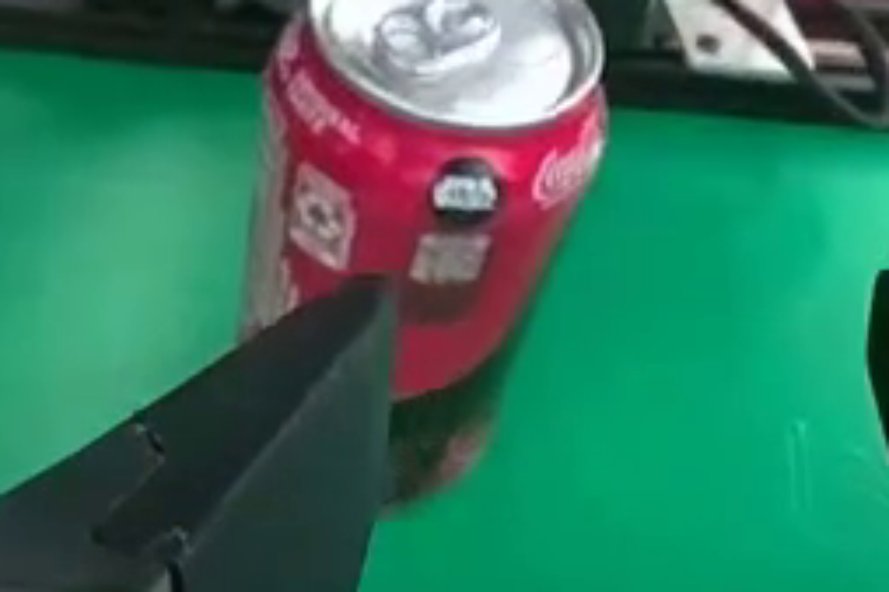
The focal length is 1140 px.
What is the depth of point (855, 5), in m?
0.454
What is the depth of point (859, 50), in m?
0.428
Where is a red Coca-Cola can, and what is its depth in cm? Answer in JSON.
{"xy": [435, 124], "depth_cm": 18.9}
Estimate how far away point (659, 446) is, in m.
0.298
